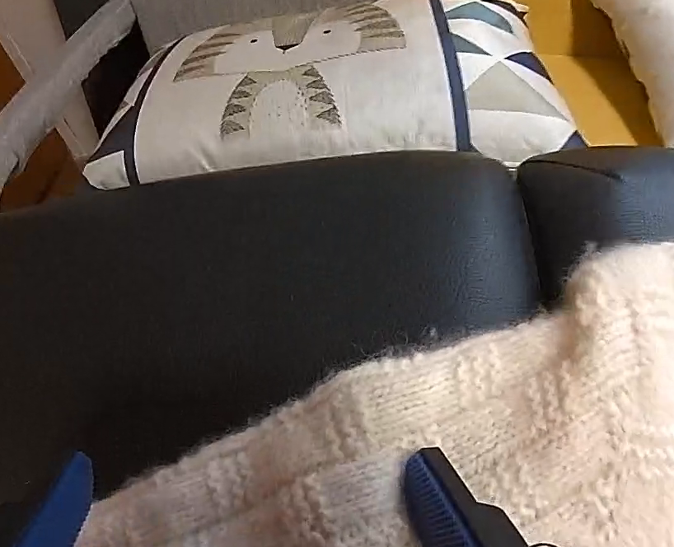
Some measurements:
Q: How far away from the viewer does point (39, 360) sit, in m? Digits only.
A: 0.191
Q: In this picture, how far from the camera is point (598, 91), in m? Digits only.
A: 0.560
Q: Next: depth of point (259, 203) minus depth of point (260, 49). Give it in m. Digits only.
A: -0.299
